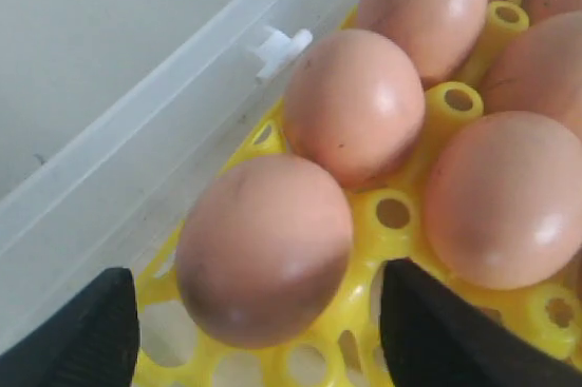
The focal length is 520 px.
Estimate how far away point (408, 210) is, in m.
0.145
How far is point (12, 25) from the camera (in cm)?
22.6
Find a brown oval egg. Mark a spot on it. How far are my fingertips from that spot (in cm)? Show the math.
Where the fingertips would meet: pixel (257, 304), depth ≈ 12.0 cm
Brown oval egg: pixel (263, 251), depth ≈ 11.9 cm
Ahead = object depth - fingertip depth = 11.9 - 12.0 = -0.1 cm
Right of the fingertips ≈ 0.1 cm
Down from the fingertips ≈ -1.2 cm
Total distance = √(ahead² + right² + down²) = √((-0.1)² + 0.1² + (-1.2)²) = 1.2 cm
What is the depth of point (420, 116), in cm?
15.3
